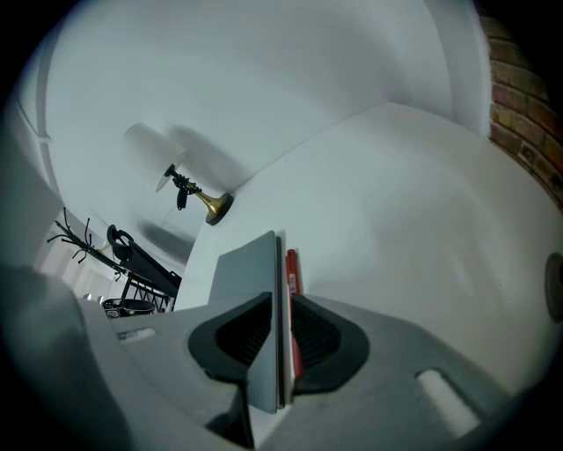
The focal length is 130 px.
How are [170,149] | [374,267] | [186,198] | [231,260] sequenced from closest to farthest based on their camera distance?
[374,267], [231,260], [170,149], [186,198]

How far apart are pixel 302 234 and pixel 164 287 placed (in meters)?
0.997

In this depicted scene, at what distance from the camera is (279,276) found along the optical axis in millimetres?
169

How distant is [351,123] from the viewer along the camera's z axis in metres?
0.284

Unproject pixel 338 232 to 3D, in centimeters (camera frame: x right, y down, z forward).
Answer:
(7.0, 0.9, 15.8)

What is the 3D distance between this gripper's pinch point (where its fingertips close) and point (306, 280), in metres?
0.056

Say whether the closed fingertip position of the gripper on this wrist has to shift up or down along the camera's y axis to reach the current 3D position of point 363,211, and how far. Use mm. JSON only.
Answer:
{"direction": "up", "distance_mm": 69}

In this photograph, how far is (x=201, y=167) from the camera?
1.376 feet

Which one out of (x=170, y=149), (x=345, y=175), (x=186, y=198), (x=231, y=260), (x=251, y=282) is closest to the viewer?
(x=251, y=282)

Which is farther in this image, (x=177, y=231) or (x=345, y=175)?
(x=177, y=231)

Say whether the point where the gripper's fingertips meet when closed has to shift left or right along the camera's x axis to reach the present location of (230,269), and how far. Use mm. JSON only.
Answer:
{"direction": "left", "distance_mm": 83}

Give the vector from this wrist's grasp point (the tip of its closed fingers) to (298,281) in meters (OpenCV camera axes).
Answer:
(0.027, 0.015, 0.045)

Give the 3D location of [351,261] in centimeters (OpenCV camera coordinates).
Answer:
(7.5, 3.9, 13.0)

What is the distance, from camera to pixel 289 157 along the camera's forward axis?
367 millimetres

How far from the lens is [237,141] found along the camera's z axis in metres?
0.364

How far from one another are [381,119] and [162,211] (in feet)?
3.166

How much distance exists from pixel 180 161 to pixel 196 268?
35.4cm

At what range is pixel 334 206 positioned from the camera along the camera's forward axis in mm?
182

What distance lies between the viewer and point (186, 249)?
2.785 ft

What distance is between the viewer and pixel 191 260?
1.319 ft

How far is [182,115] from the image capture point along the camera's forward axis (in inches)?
11.02

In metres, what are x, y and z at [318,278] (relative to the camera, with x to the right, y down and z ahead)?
(0.041, 0.061, 0.142)

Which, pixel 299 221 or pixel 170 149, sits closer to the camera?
pixel 299 221

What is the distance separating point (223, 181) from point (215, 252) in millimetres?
283

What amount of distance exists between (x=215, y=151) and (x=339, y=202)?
42.2cm

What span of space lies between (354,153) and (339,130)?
0.144 metres

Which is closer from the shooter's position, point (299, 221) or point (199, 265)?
point (299, 221)
